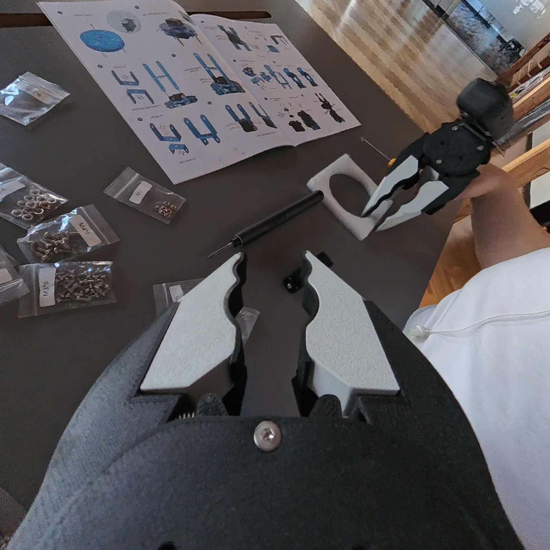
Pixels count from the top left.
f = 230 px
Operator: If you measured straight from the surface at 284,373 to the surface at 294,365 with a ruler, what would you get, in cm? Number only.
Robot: 1.3
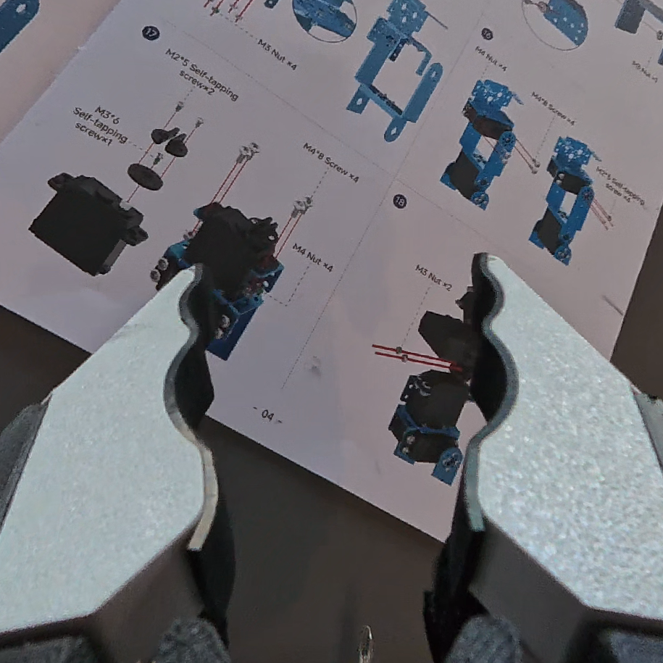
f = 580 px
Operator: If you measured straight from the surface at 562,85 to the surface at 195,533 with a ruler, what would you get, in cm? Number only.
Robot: 23.2
